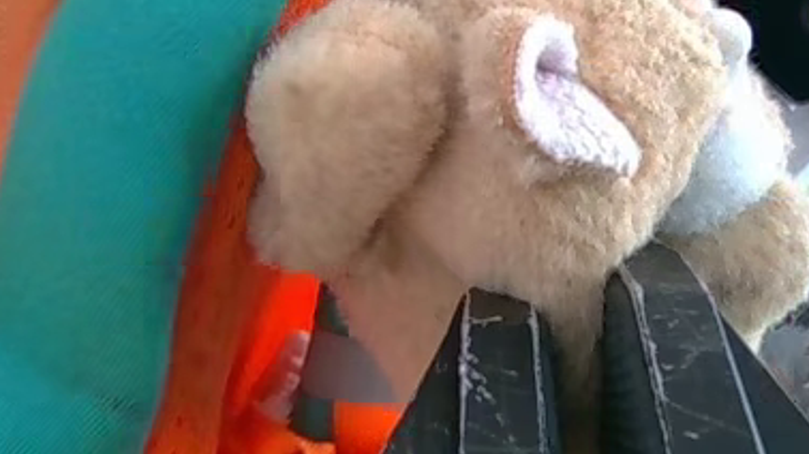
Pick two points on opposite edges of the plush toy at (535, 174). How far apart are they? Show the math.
True size: about 5.8 cm
Endpoints: (361, 341), (711, 6)
Size in pixels = sqrt((711 - 361)^2 + (341 - 6)^2) = 484 px
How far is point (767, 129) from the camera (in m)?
0.101
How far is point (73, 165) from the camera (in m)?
0.088
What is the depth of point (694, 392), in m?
0.068
